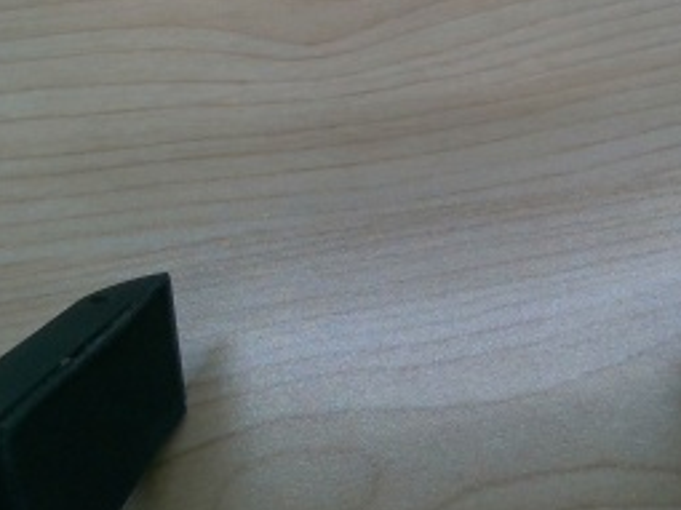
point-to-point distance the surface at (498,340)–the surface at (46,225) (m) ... 0.09
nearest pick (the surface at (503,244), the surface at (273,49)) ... surface at (503,244)
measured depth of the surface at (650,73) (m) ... 0.12
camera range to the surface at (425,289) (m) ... 0.10
